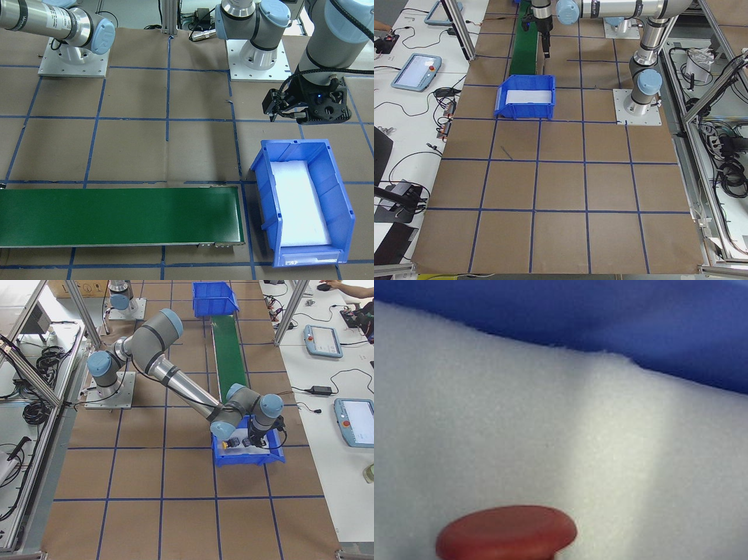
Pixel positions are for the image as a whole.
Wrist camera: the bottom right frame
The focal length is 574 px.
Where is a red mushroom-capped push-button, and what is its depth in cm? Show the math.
Location: (507, 533)
Edges: (435, 549), (575, 538)
Apparent span = sqrt((575 - 435)^2 + (549 - 538)^2) = 140 px
True span: about 3.7 cm
Distance from the camera = focal length * true span / apparent span = 574 * 3.7 / 140 = 15.2 cm
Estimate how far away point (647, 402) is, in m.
0.174
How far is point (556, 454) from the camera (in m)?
0.176
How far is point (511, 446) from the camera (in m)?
0.175
